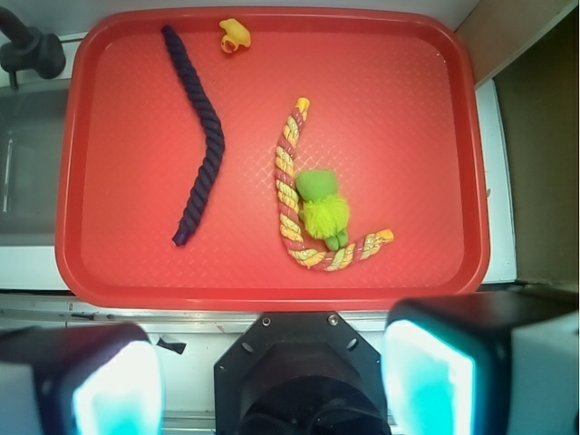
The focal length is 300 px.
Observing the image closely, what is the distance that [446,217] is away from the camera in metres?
0.29

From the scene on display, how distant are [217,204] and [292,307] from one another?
11.6 centimetres

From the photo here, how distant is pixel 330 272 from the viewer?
27.6cm

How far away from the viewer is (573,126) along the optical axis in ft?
0.72

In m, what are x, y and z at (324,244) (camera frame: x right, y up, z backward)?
(0.045, -0.020, -0.273)

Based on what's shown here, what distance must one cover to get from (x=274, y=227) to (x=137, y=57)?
0.22 meters

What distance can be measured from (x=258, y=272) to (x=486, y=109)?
297 millimetres

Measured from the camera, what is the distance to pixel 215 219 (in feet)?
0.91

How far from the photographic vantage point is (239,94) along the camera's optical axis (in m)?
0.29

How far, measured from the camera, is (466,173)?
0.28 metres

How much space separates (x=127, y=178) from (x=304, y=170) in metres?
0.17

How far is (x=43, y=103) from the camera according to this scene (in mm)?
286

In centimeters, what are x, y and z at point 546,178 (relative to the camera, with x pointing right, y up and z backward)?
(25.5, 4.1, -25.8)

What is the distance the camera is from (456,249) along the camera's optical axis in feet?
0.93

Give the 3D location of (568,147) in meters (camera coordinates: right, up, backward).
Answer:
(0.253, 0.064, -0.230)

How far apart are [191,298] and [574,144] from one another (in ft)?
1.16

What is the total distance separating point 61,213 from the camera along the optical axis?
0.851 feet

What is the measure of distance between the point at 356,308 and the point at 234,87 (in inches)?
9.43
